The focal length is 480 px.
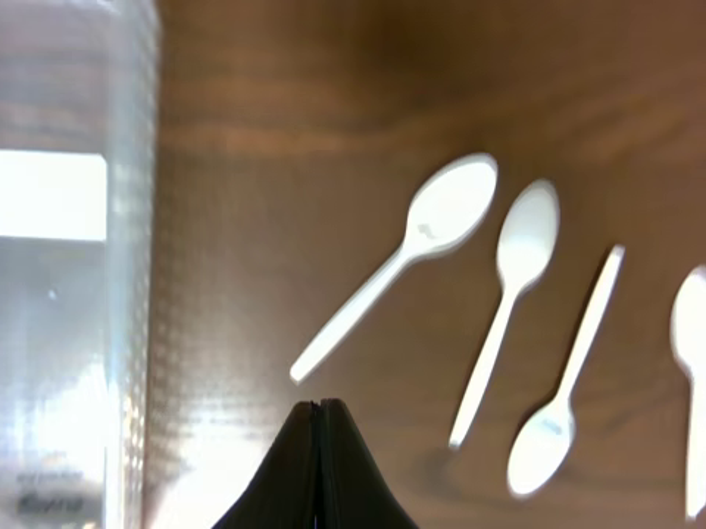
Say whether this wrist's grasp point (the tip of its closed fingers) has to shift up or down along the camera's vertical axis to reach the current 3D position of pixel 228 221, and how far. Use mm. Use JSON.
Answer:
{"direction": "up", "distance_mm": 59}

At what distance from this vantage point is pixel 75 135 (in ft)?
0.807

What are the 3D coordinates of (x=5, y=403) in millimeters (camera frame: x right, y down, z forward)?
(-197, 79, 255)

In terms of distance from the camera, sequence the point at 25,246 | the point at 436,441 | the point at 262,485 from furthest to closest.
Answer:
the point at 436,441 > the point at 25,246 > the point at 262,485

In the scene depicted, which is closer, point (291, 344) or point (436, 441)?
point (291, 344)

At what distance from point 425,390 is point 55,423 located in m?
0.222

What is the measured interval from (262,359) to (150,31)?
0.639 feet

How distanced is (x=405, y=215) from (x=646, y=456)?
0.239m

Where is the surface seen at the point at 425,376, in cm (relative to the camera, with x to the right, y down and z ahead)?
(4.5, 7.1, 30.4)

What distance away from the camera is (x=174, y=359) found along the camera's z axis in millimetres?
274

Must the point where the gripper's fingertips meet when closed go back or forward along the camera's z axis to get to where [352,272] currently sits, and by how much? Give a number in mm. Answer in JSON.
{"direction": "forward", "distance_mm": 192}

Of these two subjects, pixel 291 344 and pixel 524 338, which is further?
pixel 524 338

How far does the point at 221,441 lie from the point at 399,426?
111 millimetres

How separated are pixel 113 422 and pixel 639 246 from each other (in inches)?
13.51

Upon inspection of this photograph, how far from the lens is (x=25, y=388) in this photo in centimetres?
25.6

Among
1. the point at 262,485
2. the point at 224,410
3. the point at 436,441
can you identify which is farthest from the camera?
the point at 436,441

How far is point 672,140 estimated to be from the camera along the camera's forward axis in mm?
313

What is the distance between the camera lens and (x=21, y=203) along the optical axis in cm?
24.3

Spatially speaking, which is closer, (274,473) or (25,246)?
(274,473)

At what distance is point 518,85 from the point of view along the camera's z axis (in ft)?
0.953

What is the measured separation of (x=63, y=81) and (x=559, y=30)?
0.284 meters

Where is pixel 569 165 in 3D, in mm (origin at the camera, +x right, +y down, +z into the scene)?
(133, -61, 303)

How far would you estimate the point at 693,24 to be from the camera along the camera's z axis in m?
0.306

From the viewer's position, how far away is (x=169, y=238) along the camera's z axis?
26.5cm

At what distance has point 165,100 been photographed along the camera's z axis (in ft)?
0.837

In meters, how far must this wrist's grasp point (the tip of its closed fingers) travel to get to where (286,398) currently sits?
0.204

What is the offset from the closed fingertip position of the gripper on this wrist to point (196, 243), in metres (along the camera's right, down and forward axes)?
(-0.082, -0.047, 0.173)
